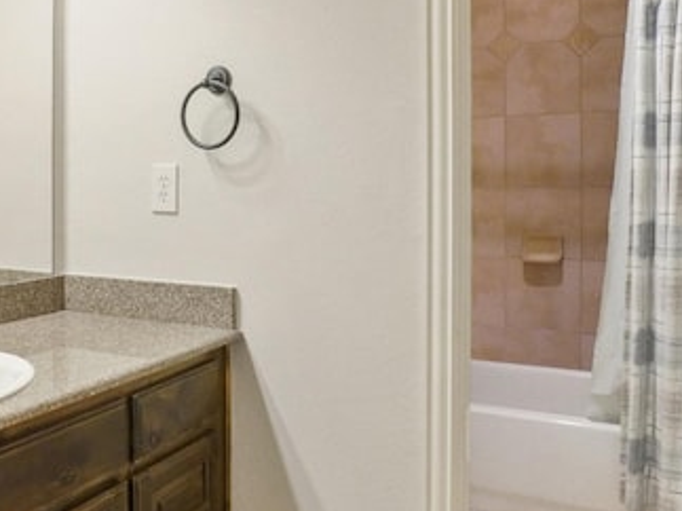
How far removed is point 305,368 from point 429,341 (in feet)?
1.03

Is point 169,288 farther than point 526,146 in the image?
No

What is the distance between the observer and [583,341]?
136 inches

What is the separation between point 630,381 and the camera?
2.66 metres

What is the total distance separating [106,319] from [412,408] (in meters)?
0.82

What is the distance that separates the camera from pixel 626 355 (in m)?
2.70

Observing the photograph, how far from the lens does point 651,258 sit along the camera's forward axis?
266cm

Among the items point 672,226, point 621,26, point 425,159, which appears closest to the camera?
point 425,159

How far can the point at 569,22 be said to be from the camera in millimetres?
3341

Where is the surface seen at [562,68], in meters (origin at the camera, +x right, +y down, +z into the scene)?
(0.96, -0.83, 3.38)

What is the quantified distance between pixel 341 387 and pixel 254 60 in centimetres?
82

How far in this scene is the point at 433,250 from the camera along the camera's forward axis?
1.64 metres

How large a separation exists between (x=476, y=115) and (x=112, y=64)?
6.72 feet

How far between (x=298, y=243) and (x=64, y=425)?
0.72 metres

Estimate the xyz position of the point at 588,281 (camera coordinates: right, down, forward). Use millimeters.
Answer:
(1054, 106, 3427)

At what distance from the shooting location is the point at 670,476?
2.53 m

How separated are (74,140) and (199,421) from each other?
0.87m

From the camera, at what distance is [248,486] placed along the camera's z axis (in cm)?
186

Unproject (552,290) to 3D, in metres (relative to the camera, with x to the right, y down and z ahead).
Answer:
(0.92, 0.15, 3.48)

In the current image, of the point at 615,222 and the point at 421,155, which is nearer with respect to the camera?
the point at 421,155

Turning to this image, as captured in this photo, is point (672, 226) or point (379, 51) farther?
point (672, 226)

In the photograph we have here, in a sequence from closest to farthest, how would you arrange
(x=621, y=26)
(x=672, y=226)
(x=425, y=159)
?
1. (x=425, y=159)
2. (x=672, y=226)
3. (x=621, y=26)

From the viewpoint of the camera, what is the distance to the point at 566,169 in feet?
11.2
